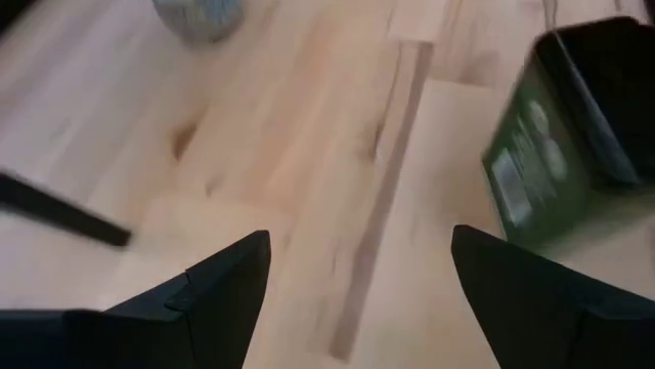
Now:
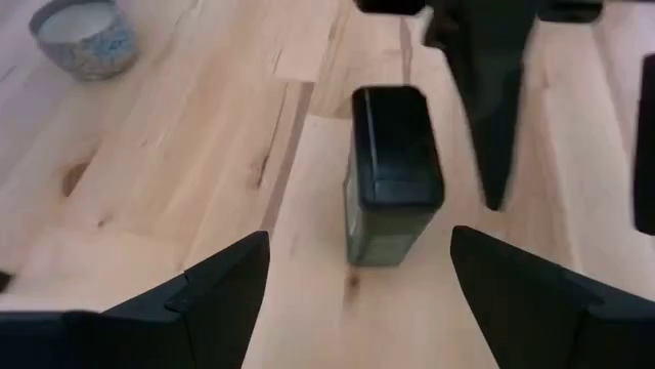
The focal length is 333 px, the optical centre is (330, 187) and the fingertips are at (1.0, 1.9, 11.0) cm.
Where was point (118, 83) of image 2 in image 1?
[224, 47]
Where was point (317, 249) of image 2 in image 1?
[440, 233]
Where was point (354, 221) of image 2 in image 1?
[524, 204]
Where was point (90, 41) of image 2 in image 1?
[202, 1]
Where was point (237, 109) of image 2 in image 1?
[347, 73]
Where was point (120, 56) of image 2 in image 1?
[227, 17]
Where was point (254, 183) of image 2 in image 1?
[367, 156]
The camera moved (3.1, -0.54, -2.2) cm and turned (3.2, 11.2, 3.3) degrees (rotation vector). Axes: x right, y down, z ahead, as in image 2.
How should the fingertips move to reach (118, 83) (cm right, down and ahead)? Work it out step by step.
In image 1: (224, 47)
Lens distortion: small, but the shift is too small to rely on once the turn is undone
Estimated depth ≈ 24.8 cm
Right of the camera ≈ -16.0 cm
Down from the camera ≈ -7.9 cm
Offset = (right, down, depth) − fingertips = (-16.0, -7.9, 24.8) − (1.0, 1.9, 11.0) = (-17.0, -9.8, 13.8) cm
Between the fingers? no
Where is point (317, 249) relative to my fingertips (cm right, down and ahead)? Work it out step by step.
In image 1: (440, 233)
Lens distortion: small
Without the rotation = (440, 233) rotated by (-3.2, -11.2, -3.3) degrees = (375, 245)
Shift in x = 375 − 317 = 58 px
Pixels from centre = 375 − 330 = 45 px
Depth = (focal length × move right − pixels from centre × move ahead) ÷ shift = (333 × 3.1 − 45 × (-2.2)) ÷ 58 = (1032.3 − (-99)) ÷ 58 = 1131.3 ÷ 58 = 19.5 cm
Right of the camera = (x − centre x) × depth ÷ focal length = (317 − 330) × 19.5 ÷ 333 = -0.8 cm
Down from the camera = (y − centre y) × depth ÷ focal length = (249 − 187) × 19.5 ÷ 333 = 3.6 cm
Offset = (right, down, depth) − fingertips = (-0.8, 3.6, 19.5) − (1.0, 1.9, 11.0) = (-1.8, 1.7, 8.5) cm
Between the fingers? no
